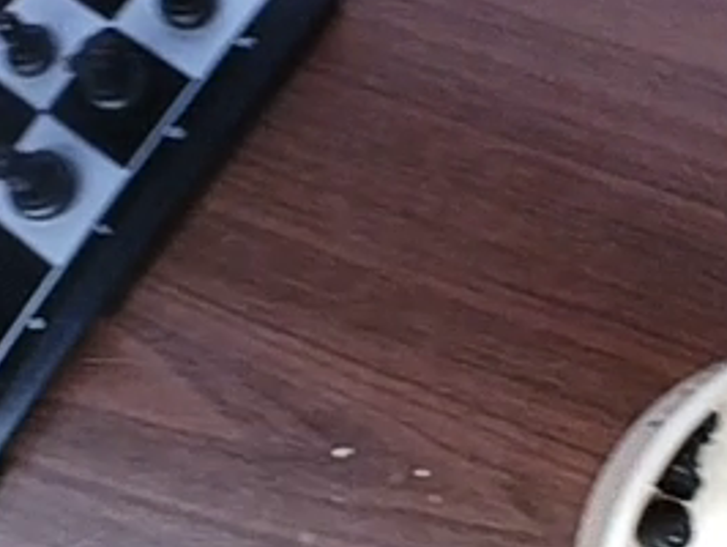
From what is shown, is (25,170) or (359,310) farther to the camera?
(359,310)

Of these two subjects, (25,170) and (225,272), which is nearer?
(25,170)

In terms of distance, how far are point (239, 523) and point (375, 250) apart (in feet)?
0.272

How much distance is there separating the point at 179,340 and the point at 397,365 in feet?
0.197

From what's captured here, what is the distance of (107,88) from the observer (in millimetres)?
240

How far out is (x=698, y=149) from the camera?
25.5 centimetres

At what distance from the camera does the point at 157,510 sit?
24.4 cm

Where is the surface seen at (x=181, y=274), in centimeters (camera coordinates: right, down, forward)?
(-5.0, 0.1, 25.4)

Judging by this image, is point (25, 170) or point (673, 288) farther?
point (673, 288)

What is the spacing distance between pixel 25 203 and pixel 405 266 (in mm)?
103

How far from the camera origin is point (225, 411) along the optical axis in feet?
0.812

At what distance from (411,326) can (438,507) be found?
0.049 metres

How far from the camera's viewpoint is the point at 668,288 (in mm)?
248

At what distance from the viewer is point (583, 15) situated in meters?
0.262

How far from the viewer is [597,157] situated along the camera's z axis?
25.5cm

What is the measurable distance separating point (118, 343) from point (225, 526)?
5.8 centimetres

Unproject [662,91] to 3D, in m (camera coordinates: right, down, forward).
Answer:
(0.088, -0.052, 0.258)

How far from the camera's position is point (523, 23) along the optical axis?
263mm

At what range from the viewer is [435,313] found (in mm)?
250

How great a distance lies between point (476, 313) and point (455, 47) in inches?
3.02

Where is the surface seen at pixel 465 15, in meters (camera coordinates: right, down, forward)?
(0.030, -0.075, 0.264)
